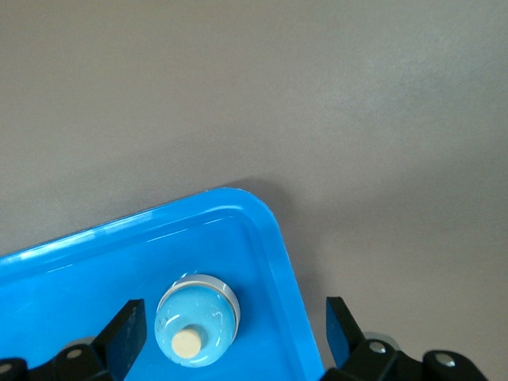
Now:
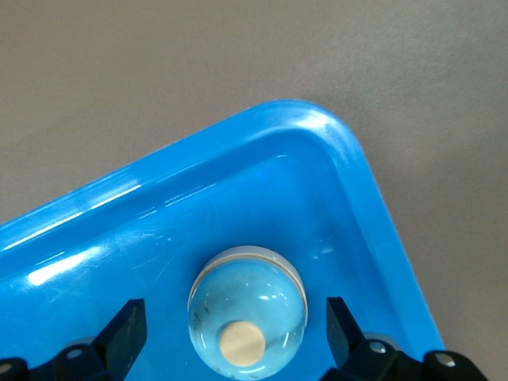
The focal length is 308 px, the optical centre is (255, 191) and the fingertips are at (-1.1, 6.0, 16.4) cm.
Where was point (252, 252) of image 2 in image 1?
[203, 281]
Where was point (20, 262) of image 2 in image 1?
[42, 268]
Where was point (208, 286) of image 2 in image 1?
[170, 302]
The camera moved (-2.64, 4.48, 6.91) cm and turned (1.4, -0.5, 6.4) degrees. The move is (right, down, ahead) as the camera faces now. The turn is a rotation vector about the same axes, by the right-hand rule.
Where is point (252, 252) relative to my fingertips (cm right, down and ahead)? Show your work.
In image 1: (203, 281)
Lens distortion: small
Without the rotation = (203, 281) rotated by (-1.4, 0.5, -6.4) degrees = (216, 294)
Shift in y = 294 - 252 = 42 px
Pixels from centre = 294 - 191 = 103 px
Depth = (focal length × move down - pixels from centre × move ahead) / shift = (308 × 4.48 - 103 × 6.91) / 42 = (1379.84 - 711.73) / 42 = 668.11 / 42 = 15.9 cm
Right of the camera = (x - centre x) × depth / focal length = (252 - 255) × 15.9 / 308 = -0.2 cm
Down from the camera = (y - centre y) × depth / focal length = (252 - 191) × 15.9 / 308 = 3.1 cm
Offset = (right, down, depth) - fingertips = (-0.2, 3.1, 15.9) - (-1.1, 6.0, 16.4) = (0.9, -2.9, -0.5) cm
Between the fingers? no
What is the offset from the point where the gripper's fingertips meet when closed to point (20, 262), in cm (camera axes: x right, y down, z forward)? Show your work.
In image 1: (42, 268)
Lens distortion: small
Without the rotation = (42, 268) rotated by (-1.4, 0.5, -6.4) degrees = (55, 299)
Shift in y = 299 - 262 = 37 px
Pixels from centre = 299 - 191 = 108 px
Depth = (focal length × move down - pixels from centre × move ahead) / shift = (308 × 4.48 - 108 × 6.91) / 37 = (1379.84 - 746.28) / 37 = 633.56 / 37 = 17.1 cm
Right of the camera ≈ -13.3 cm
Down from the camera ≈ 4.0 cm
Offset = (right, down, depth) - fingertips = (-13.3, 4.0, 17.1) - (-1.1, 6.0, 16.4) = (-12.2, -2.0, 0.7) cm
Between the fingers? no
